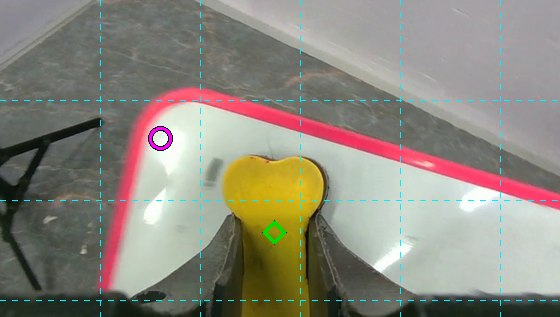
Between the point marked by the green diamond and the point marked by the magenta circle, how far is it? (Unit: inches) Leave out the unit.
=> 2.3
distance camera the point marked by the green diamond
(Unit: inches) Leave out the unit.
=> 5.5
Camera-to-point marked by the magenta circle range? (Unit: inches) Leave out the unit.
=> 6.0
